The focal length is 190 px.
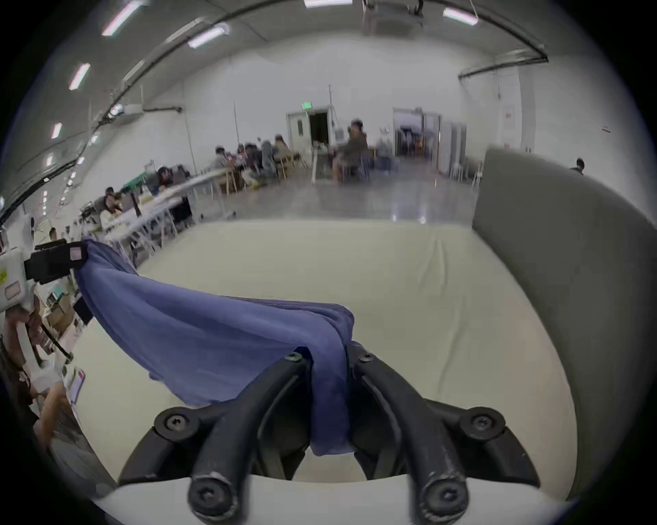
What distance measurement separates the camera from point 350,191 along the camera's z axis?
3544 mm

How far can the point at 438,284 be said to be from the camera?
1.959 feet

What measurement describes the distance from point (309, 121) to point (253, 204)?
167.21 inches

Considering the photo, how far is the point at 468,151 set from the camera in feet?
16.478

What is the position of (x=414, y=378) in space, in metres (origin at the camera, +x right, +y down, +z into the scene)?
(0.191, 0.258, 0.356)

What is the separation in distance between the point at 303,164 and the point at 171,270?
20.745 ft

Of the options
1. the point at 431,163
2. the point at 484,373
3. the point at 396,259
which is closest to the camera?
the point at 484,373

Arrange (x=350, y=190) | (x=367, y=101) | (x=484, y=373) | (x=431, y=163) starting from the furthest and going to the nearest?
(x=431, y=163)
(x=367, y=101)
(x=350, y=190)
(x=484, y=373)

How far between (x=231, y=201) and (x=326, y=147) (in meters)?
2.382

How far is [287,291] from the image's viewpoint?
0.627 metres

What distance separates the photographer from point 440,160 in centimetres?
516.7

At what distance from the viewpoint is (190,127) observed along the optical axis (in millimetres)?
5287

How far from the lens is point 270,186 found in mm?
4418

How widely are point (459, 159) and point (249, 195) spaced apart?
19.600 feet

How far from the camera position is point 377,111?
4914 millimetres

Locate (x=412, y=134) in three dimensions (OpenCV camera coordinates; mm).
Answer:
(2872, -4358, 5291)

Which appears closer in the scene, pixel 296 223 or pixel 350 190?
pixel 296 223

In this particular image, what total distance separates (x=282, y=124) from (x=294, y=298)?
6988mm

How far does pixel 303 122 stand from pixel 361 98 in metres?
2.114

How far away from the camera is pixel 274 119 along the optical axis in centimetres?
532.6

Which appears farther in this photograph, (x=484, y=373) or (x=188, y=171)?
(x=188, y=171)

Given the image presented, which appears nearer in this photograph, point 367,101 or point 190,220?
point 190,220

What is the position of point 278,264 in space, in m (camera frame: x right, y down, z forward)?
(-0.200, 0.007, 0.758)
